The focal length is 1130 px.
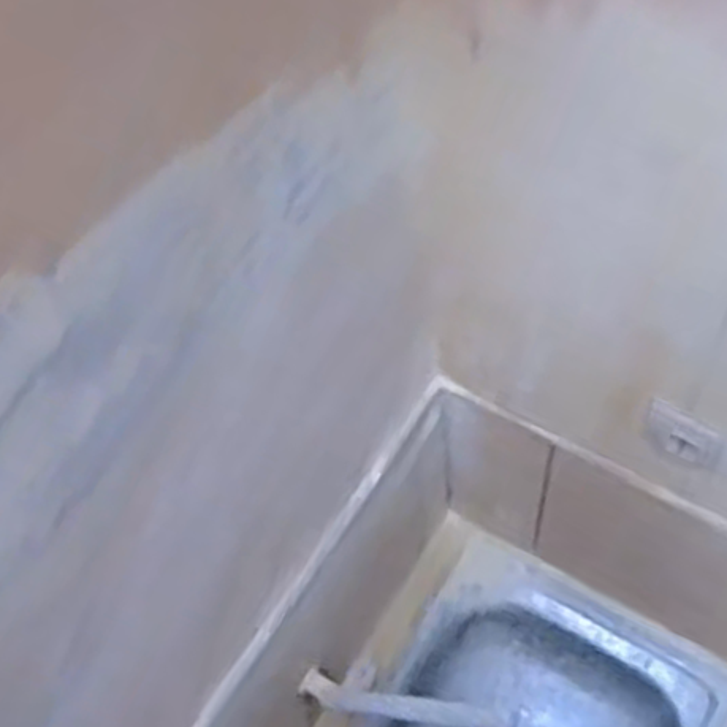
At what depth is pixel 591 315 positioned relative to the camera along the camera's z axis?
965mm

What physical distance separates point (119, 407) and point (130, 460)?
0.186ft

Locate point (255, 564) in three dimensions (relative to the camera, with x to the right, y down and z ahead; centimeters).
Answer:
(-9.2, 18.0, 106.2)

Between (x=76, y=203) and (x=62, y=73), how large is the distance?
0.077 metres

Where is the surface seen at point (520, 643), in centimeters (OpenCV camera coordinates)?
(22.1, 38.7, 157.2)

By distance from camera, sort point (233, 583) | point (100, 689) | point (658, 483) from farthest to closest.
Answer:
point (658, 483) > point (233, 583) > point (100, 689)

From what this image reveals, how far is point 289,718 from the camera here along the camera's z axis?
51.95 inches

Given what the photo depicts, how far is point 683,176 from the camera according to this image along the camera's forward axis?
0.755 meters

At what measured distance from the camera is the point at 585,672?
5.095 ft

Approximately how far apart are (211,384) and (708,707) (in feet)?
3.076

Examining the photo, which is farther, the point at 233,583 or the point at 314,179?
the point at 233,583

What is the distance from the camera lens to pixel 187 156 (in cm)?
64.1

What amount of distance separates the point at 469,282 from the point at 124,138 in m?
0.486

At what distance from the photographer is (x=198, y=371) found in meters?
0.786

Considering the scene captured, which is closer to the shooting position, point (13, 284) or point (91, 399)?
point (13, 284)

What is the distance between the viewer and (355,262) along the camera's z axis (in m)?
0.911

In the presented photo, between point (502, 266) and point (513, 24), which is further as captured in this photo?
point (502, 266)

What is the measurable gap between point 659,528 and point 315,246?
0.815m

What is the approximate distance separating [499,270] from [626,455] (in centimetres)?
26.8

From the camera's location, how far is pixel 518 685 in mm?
1571

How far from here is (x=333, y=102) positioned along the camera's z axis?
2.468ft

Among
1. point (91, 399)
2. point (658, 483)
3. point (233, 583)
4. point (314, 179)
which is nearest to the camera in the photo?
point (91, 399)

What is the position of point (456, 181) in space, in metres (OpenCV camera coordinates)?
(0.076, -0.147, 0.898)
